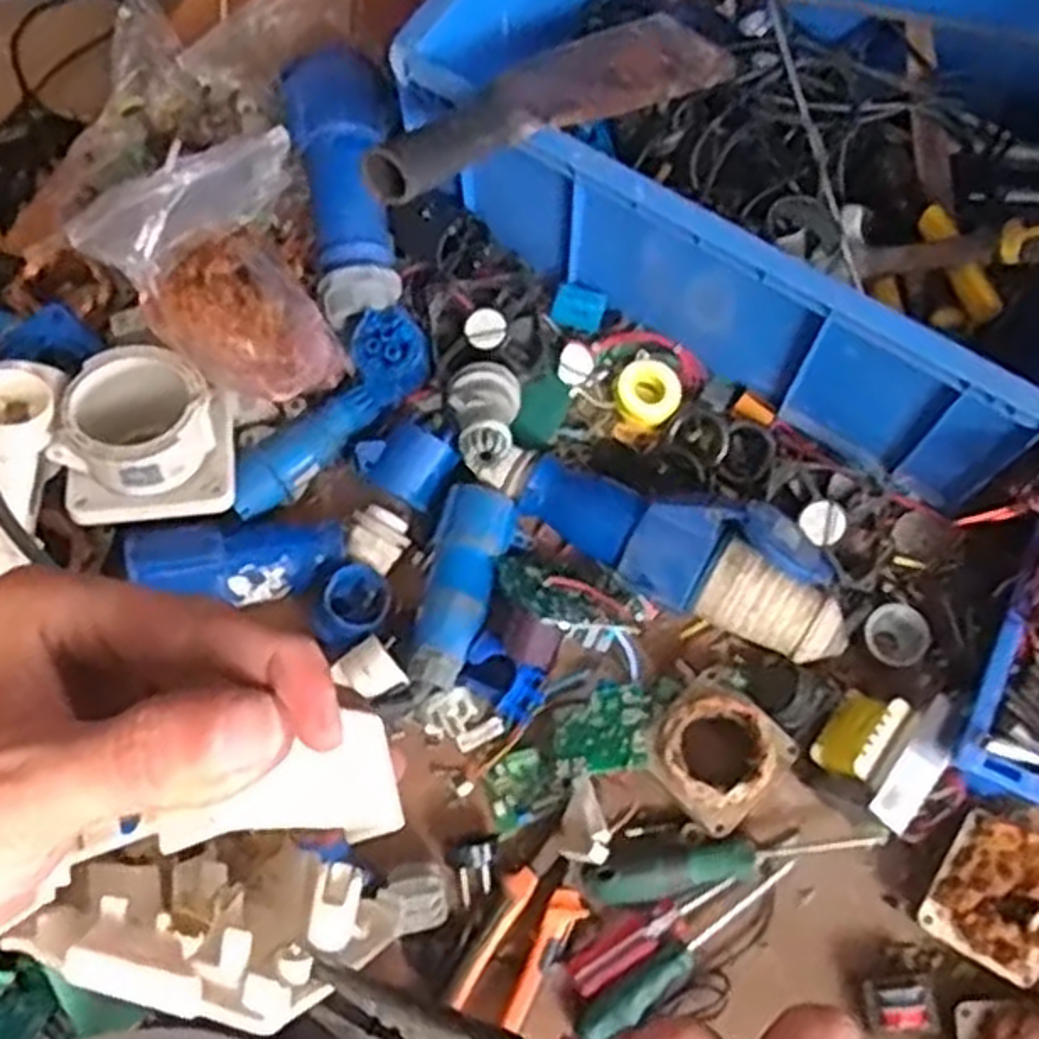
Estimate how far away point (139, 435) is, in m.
0.668
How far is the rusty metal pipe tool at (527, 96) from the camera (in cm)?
72.0
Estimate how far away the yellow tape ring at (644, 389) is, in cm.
79.0
